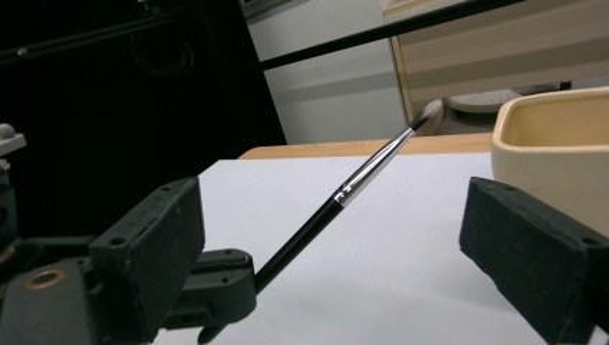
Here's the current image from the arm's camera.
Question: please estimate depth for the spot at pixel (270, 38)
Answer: 1644 millimetres

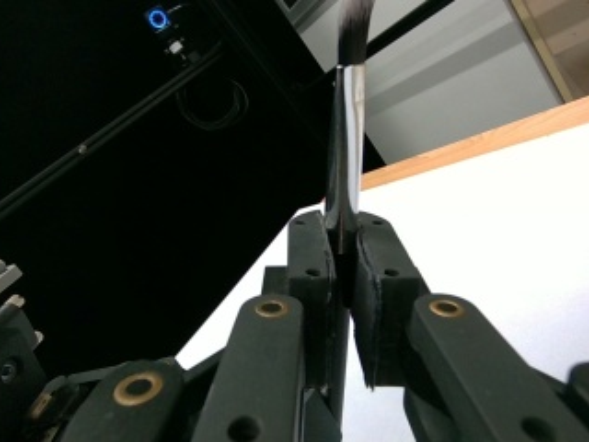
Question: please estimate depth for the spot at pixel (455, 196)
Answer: 384 millimetres

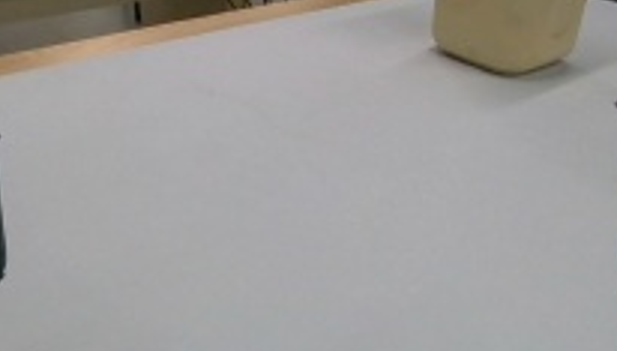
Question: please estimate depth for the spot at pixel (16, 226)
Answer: 267 millimetres

